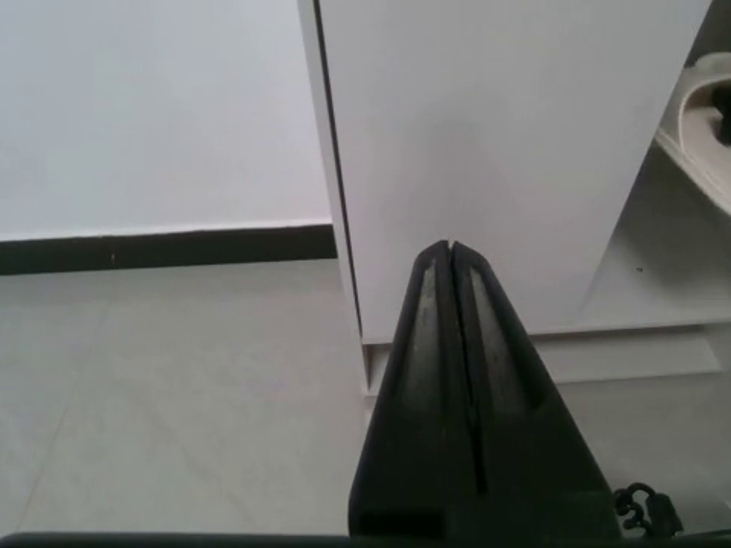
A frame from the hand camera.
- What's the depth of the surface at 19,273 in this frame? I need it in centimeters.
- 72.3 centimeters
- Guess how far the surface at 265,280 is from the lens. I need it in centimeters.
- 70.2 centimeters
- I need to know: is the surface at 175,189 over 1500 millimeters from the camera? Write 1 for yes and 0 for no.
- 0
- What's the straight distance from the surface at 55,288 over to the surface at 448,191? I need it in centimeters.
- 60.8 centimeters
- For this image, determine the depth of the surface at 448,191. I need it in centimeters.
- 35.4 centimeters
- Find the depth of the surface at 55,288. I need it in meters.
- 0.718 meters
